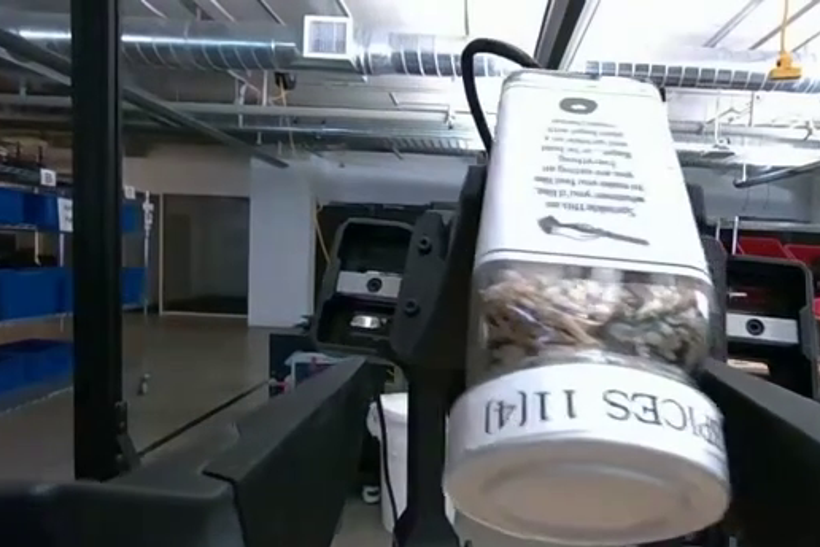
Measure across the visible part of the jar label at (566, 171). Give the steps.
Real span ≈ 4.4 cm
Edge pixels: (489, 167), (681, 177)
Apparent span = √((681 - 489)² + (177 - 167)²) = 192 px
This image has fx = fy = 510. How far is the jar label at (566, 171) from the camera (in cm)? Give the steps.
Distance from the camera = focal length · real span / apparent span = 510 · 4.4 / 192 = 11.7 cm
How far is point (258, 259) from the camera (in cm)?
539.1
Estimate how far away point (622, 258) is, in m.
0.098
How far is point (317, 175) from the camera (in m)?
5.461
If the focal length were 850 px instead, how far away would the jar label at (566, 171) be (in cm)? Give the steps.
Distance from the camera = focal length · real span / apparent span = 850 · 4.4 / 192 = 19.5 cm
